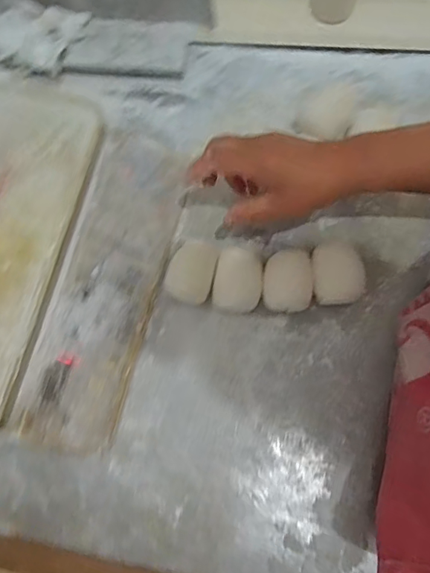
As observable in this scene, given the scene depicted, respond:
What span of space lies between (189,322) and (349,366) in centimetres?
17.1

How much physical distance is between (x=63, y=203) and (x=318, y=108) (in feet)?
1.027

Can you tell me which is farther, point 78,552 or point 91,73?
point 91,73

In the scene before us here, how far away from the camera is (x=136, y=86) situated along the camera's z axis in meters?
0.573

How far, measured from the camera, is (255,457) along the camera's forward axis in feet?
1.490

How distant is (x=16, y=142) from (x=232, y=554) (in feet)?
1.482

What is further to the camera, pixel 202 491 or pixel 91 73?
pixel 91 73

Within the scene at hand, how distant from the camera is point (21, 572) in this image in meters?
0.394

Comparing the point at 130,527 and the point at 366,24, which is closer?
the point at 130,527

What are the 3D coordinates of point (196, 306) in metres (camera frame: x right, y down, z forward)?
(-0.020, 0.021, 0.483)

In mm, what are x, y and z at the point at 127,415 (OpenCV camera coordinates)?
(-91, 136, 478)

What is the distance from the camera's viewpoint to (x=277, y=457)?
1.483 ft

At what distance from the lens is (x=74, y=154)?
44.2 cm

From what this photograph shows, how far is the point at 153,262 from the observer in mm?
489

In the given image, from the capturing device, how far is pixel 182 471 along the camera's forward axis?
459 mm

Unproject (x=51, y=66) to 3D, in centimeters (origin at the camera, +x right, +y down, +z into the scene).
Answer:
(-20.1, -27.1, 56.0)

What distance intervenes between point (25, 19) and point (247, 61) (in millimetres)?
285

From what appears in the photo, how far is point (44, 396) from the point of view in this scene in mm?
423

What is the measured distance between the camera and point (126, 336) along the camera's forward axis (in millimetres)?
476

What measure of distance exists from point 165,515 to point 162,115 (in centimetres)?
44.7

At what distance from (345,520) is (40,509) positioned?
304 mm
